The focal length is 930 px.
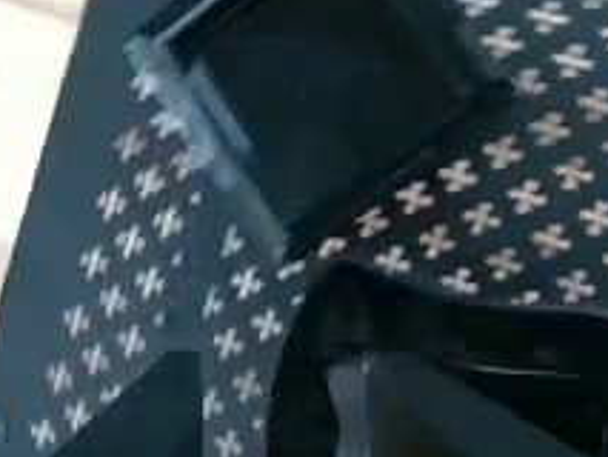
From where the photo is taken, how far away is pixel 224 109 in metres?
0.211

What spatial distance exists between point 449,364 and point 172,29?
0.096 metres

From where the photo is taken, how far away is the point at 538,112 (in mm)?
216

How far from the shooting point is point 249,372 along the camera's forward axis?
228 millimetres

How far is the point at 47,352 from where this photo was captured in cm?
23.9

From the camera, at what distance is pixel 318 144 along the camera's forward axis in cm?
20.7

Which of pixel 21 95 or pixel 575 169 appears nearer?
pixel 575 169

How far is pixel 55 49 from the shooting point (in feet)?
1.326

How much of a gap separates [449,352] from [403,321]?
1.2cm

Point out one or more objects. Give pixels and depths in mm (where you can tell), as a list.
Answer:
- square plate (321, 72): 208 mm
- rounded plate (566, 424)

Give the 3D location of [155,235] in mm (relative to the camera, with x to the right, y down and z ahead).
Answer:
(-38, 2, 233)

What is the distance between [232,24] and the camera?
0.692ft

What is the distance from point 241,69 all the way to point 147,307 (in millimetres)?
66

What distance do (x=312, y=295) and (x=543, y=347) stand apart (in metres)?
0.046

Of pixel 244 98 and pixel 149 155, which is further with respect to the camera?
pixel 149 155

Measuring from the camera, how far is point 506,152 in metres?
0.217

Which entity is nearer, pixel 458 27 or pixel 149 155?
pixel 458 27

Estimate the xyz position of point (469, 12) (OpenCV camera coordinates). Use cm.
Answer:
(3.8, -5.0, 21.8)
